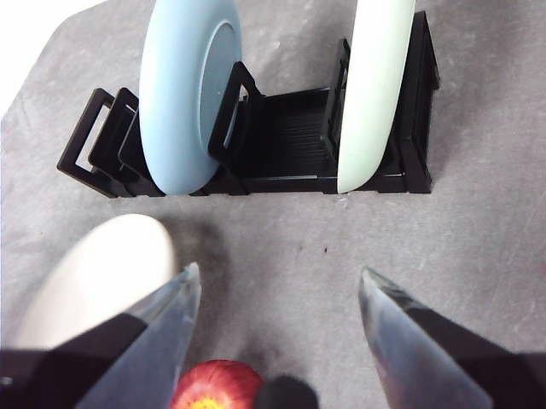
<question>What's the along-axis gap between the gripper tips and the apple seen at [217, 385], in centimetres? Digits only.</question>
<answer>7.9</answer>
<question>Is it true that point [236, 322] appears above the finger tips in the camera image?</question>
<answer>no</answer>
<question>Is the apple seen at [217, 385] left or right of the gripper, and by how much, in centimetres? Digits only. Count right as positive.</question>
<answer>-4.1</answer>
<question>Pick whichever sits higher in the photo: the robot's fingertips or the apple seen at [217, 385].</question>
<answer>the robot's fingertips</answer>
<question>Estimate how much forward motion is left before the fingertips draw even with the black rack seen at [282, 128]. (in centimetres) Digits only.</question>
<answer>30.0</answer>
